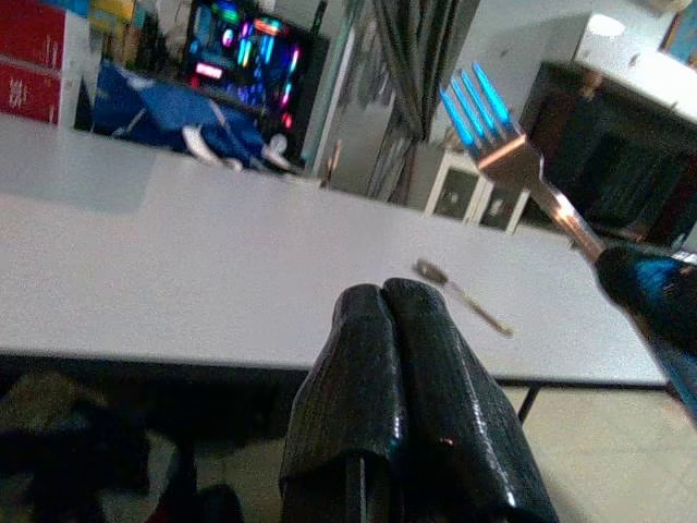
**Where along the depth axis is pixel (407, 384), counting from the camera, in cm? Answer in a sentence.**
Its depth is about 6.6 centimetres.

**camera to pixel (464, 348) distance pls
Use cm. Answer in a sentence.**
It's roughly 7.3 centimetres from the lens.

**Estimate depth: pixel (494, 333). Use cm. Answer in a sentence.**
I'd estimate 47.5 centimetres.

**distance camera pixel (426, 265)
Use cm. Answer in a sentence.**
The depth is 58.8 centimetres.

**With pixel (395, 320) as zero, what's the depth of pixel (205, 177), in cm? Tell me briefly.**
By about 64.8 centimetres.

